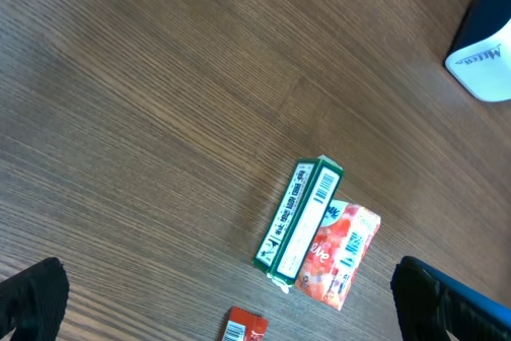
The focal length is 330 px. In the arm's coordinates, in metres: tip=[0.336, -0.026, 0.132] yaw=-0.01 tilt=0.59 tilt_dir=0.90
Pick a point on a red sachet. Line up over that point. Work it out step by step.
Red sachet: at (243, 324)
Going straight down, the gripper lands at: (150, 206)
Error right in the image ≈ 0.072 m
Error up in the image ≈ -0.095 m
Image right, in the arm's axes = (cos(yaw), sin(yaw)) = (cos(-0.01), sin(-0.01)) = (1.000, -0.010)
Image up, in the arm's axes = (-sin(yaw), cos(yaw)) = (0.010, 1.000)
Move = error right × image right + error up × image up = 0.072 × (1.000, -0.010) + (-0.095) × (0.010, 1.000) = (0.071, -0.096) m
Target = tip + move = (0.336, -0.026) + (0.071, -0.096) = (0.407, -0.122) m
Length of the move = √(0.071² + (-0.096)²) = 0.119 m
Lined up already (within 0.02 m)? 0.119 ≥ 0.02, so no
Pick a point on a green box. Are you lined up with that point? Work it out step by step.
Green box: at (317, 174)
Going straight down, the gripper lands at: (150, 206)
Error right in the image ≈ 0.117 m
Error up in the image ≈ 0.024 m
Image right, in the arm's axes = (cos(yaw), sin(yaw)) = (cos(-0.01), sin(-0.01)) = (1.000, -0.010)
Image up, in the arm's axes = (-sin(yaw), cos(yaw)) = (0.010, 1.000)
Move = error right × image right + error up × image up = 0.117 × (1.000, -0.010) + 0.024 × (0.010, 1.000) = (0.117, 0.023) m
Target = tip + move = (0.336, -0.026) + (0.117, 0.023) = (0.453, -0.003) m
Length of the move = √(0.117² + 0.023²) = 0.119 m
Lined up (within 0.02 m)? 0.119 ≥ 0.02, so no
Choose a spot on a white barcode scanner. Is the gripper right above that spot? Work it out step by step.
White barcode scanner: at (500, 62)
Going straight down, the gripper lands at: (150, 206)
Error right in the image ≈ 0.317 m
Error up in the image ≈ 0.129 m
Image right, in the arm's axes = (cos(yaw), sin(yaw)) = (cos(-0.01), sin(-0.01)) = (1.000, -0.010)
Image up, in the arm's axes = (-sin(yaw), cos(yaw)) = (0.010, 1.000)
Move = error right × image right + error up × image up = 0.317 × (1.000, -0.010) + 0.129 × (0.010, 1.000) = (0.318, 0.126) m
Target = tip + move = (0.336, -0.026) + (0.318, 0.126) = (0.654, 0.100) m
Length of the move = √(0.318² + 0.126²) = 0.342 m
Lined up (within 0.02 m)? 0.342 ≥ 0.02, so no
